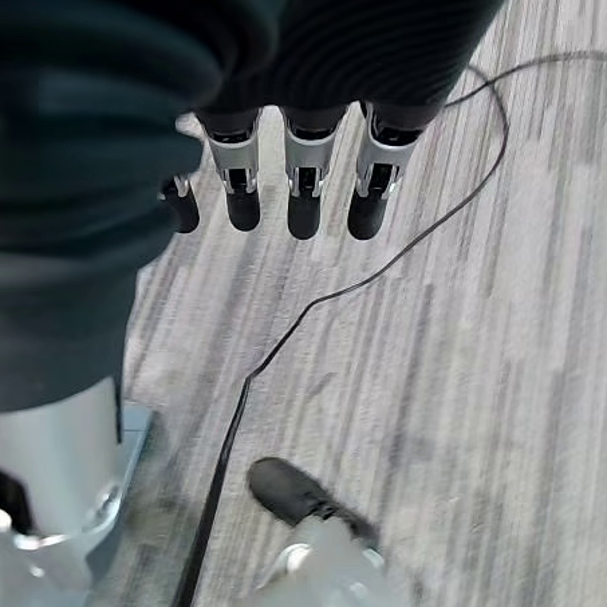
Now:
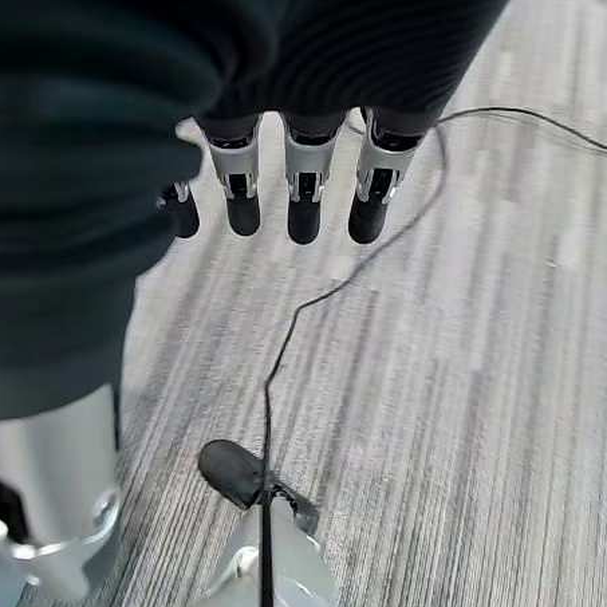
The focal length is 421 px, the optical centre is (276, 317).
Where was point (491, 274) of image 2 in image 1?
[569, 255]
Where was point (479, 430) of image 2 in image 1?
[562, 440]
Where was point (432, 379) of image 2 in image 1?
[504, 384]
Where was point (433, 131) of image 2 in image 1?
[484, 95]
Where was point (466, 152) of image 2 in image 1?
[530, 111]
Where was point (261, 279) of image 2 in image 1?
[303, 281]
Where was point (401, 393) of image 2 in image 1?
[467, 400]
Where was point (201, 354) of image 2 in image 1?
[244, 366]
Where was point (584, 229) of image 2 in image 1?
out of view
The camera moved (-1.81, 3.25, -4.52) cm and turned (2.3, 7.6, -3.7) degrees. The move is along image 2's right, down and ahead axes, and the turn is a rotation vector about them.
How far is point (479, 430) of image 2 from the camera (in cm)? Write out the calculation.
In image 1: (562, 440)
Lens distortion: small
With the camera's turn undone = (562, 440) rotated by (-2.3, -7.6, 3.7) degrees = (481, 464)
Shift in y = 464 - 430 = 34 px
Pixels from centre = 464 - 317 = 147 px
Depth = (focal length * move down - pixels from centre * move ahead) / shift = (421 * 3.25 - 147 * (-4.52)) / 34 = (1368.25 - (-664.44)) / 34 = 2032.69 / 34 = 59.8 cm
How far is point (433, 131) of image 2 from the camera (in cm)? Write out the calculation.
In image 1: (484, 95)
Lens distortion: small
With the camera's turn undone = (484, 95) rotated by (-2.3, -7.6, 3.7) degrees = (427, 139)
Shift in y = 139 - 131 = 8 px, too small to triangulate
Estimated depth ~ 74.6 cm
